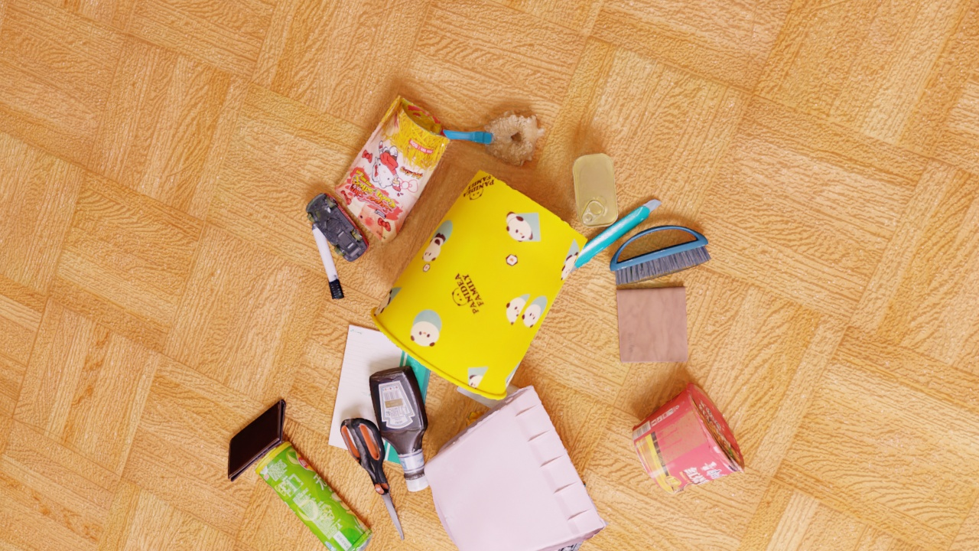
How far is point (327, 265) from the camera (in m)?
1.140
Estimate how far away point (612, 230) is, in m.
1.042
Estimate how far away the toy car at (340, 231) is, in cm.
112.6
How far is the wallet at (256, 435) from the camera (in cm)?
116.8
